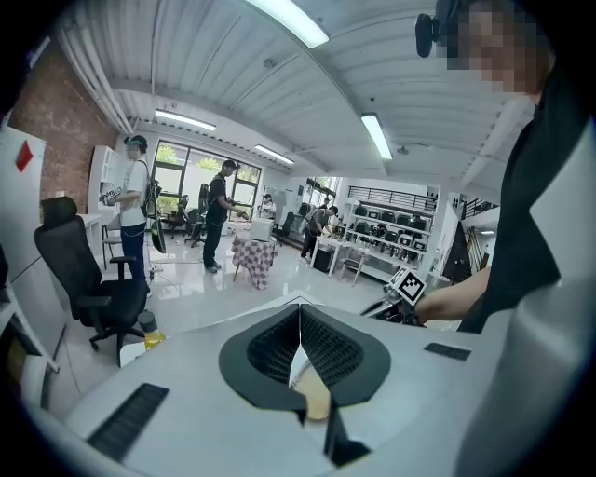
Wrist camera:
Operator: From the camera's point of view, is the point at 225,144 more than 10 m away? Write 1 for yes and 0 for no.
Robot: 0
Operator: Give the depth of the point at 221,185 relative to the camera. In m, please.
Robot: 1.91
Operator: What depth would a depth sensor at the camera report for the point at 386,197? In m, please.
Robot: 6.82
Operator: Is the separation between the point at 381,219 and the camera under 2 m? Write 1 for yes and 0 for no.
Robot: 0
